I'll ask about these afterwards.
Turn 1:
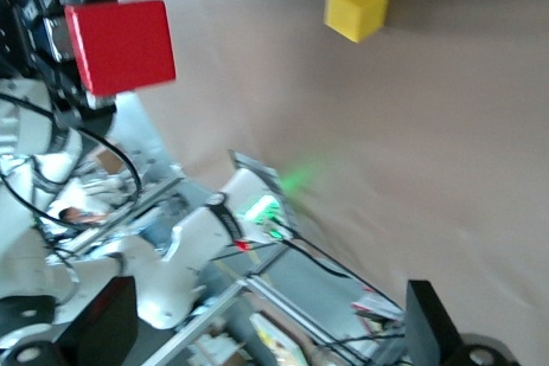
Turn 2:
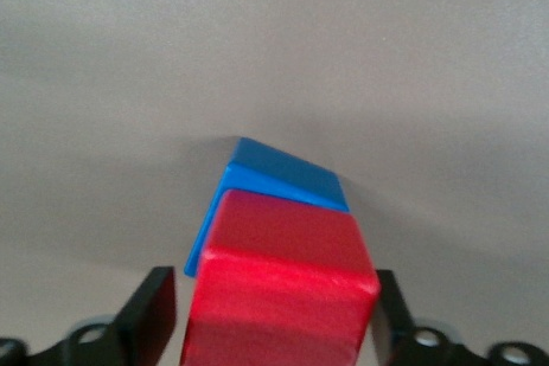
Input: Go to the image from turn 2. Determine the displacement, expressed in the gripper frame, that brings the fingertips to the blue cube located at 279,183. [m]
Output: right by 0.000 / up by 0.035 / forward by 0.017
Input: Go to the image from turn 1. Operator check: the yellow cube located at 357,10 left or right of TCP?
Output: right
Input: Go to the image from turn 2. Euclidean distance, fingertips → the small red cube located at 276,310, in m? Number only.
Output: 0.038
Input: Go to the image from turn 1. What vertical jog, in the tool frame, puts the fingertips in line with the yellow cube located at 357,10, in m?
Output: up by 0.145
